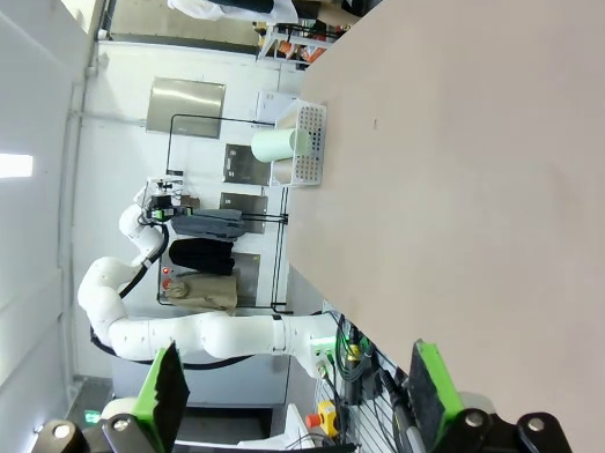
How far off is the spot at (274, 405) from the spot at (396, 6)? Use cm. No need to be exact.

About 444 centimetres.

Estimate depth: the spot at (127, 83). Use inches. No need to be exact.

About 150 inches.

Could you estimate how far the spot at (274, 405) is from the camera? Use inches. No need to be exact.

About 172 inches.

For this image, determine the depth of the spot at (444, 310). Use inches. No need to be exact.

About 19 inches.

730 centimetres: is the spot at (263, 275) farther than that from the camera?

No.

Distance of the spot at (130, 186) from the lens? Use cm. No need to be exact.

About 393 centimetres.

